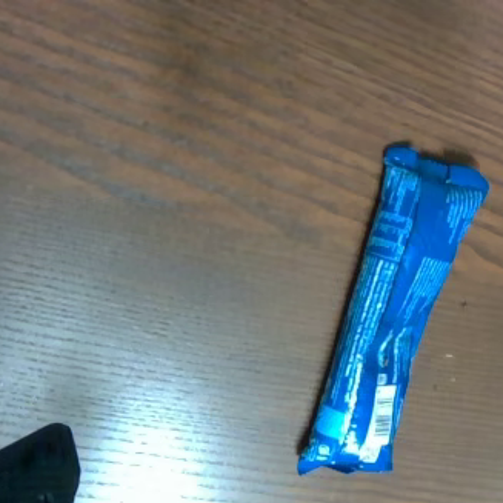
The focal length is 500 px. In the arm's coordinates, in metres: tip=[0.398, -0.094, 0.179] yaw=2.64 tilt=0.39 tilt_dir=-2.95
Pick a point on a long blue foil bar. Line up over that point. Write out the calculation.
Long blue foil bar: pixel (436, 191)
Where the gripper would land: (203, 269)
Gap right in the image: about 0.122 m
Gap up in the image: about 0.044 m
Image right, in the arm's axes = (cos(yaw), sin(yaw)) = (cos(2.64), sin(2.64)) = (-0.877, 0.481)
Image up, in the arm's axes = (-sin(yaw), cos(yaw)) = (-0.481, -0.877)
Move = gap right * image right + gap up * image up = 0.122 * (-0.877, 0.481) + 0.044 * (-0.481, -0.877) = (-0.128, 0.020) m
New position = tip + move = (0.398, -0.094) + (-0.128, 0.020) = (0.270, -0.074) m
Distance to move = sqrt((-0.128)^2 + 0.020^2) = 0.130 m
Lined up before moving (within 0.02 m)? 0.130 >= 0.02, so no
